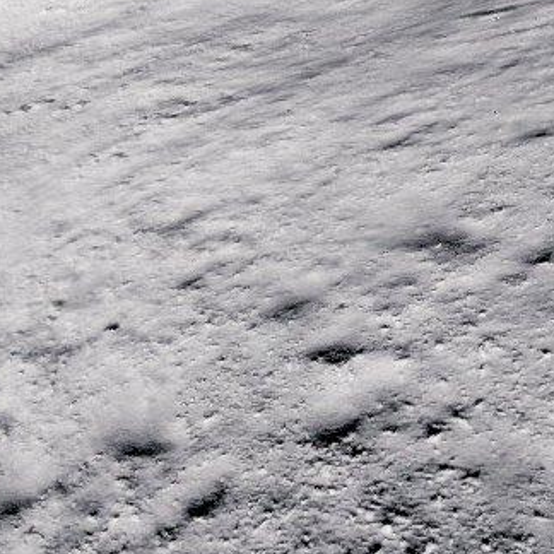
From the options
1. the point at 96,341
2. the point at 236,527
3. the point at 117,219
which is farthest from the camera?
the point at 117,219

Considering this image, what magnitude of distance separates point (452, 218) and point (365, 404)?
3003mm

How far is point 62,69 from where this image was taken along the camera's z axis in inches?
1037

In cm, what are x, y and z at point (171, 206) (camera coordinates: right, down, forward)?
(-221, -148, 1109)

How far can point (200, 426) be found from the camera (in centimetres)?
591

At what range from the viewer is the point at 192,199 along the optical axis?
1096cm

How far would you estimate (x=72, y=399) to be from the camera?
735 cm

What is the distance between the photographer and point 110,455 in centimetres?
614

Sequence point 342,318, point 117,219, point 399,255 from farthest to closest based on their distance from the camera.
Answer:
1. point 117,219
2. point 399,255
3. point 342,318

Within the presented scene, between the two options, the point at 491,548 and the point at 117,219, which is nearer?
the point at 491,548

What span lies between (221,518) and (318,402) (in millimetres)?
1428

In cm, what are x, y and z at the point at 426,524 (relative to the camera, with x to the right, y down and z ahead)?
(106, 178, 415)

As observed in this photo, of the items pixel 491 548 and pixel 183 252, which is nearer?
pixel 491 548

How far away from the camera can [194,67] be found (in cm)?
1941

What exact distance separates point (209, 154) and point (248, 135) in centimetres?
100

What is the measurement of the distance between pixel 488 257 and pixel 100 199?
31.6 feet

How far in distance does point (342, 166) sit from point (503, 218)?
11.4 feet

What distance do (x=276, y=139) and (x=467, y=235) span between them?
5.96 metres

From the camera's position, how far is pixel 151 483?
5559 mm

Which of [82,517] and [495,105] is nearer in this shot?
[82,517]

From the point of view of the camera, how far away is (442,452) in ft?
15.1

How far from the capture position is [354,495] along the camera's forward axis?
4554mm

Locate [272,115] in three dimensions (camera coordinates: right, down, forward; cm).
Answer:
(-15, -386, 1290)
